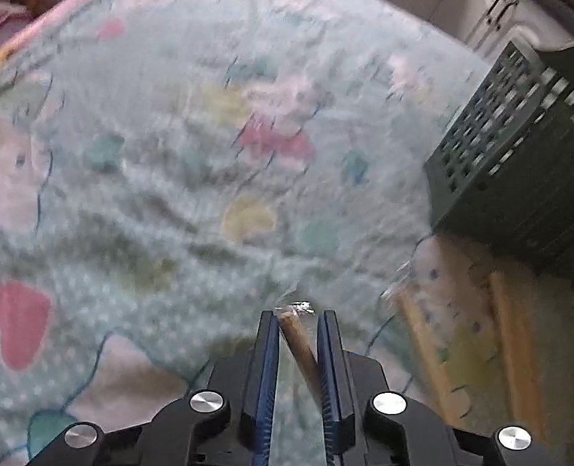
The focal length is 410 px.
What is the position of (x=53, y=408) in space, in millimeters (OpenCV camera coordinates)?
(-84, 63, 119)

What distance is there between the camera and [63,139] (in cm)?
18.8

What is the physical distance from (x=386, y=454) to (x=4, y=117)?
0.235 m

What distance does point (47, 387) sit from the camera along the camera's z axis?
12.2 centimetres

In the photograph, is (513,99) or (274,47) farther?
(274,47)

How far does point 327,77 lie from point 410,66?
14.2 cm

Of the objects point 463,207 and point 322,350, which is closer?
point 322,350

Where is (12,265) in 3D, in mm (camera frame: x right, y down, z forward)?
(-115, 14, 142)

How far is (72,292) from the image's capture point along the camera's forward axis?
14.8cm

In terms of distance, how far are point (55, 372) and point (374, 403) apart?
0.381ft

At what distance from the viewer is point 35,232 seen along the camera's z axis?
0.155 m

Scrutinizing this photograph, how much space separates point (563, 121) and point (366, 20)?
337 millimetres

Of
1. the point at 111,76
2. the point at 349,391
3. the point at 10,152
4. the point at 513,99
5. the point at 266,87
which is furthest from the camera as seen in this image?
the point at 266,87

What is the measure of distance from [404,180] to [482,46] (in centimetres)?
115.5

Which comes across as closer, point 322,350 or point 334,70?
point 322,350

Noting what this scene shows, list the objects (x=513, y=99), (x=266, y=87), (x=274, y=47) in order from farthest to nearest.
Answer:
(x=274, y=47) → (x=266, y=87) → (x=513, y=99)

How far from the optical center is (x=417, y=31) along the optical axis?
50.2 cm

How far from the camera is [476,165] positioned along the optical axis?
227 mm

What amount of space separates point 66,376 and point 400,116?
11.97 inches

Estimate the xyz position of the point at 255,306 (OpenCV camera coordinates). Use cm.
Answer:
(-1.4, 3.2, 17.6)

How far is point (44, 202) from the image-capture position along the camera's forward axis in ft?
0.539

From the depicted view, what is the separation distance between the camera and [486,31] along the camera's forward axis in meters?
1.097

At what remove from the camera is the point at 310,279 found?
0.640ft
